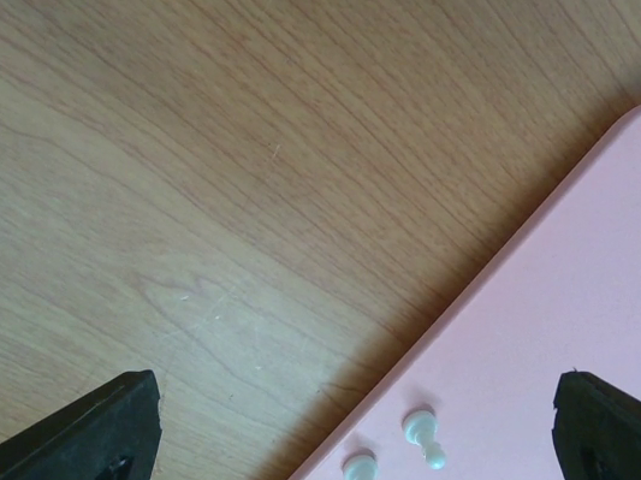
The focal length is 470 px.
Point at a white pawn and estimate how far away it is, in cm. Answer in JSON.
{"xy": [421, 426], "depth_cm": 20.4}
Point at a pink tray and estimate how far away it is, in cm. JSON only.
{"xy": [616, 285], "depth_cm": 21.4}
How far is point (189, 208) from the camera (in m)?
0.156
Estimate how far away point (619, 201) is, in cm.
19.8
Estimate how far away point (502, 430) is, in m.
0.228
